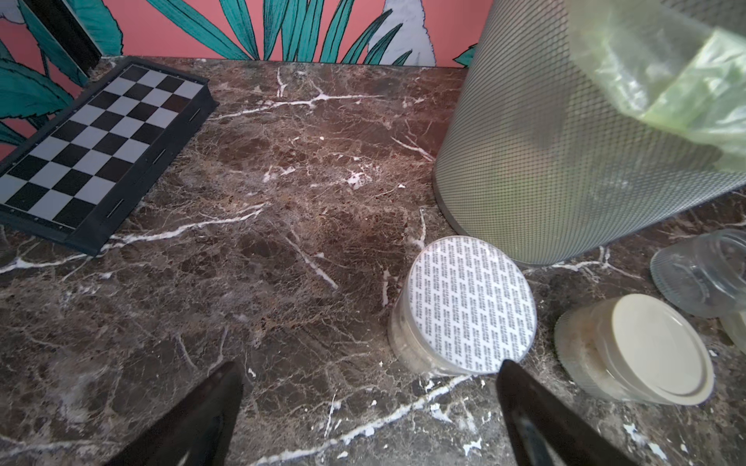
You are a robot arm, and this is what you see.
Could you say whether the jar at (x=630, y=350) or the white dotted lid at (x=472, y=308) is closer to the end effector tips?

The white dotted lid.

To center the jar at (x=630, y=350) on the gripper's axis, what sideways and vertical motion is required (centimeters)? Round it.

21 cm right / 9 cm down.

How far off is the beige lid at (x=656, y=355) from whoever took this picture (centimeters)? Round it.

21 cm.

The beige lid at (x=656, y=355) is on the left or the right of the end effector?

Right.

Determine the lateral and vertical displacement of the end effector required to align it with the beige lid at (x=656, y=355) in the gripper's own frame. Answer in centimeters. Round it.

23 cm right / 9 cm down.

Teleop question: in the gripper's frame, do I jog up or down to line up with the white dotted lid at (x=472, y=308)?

Down.

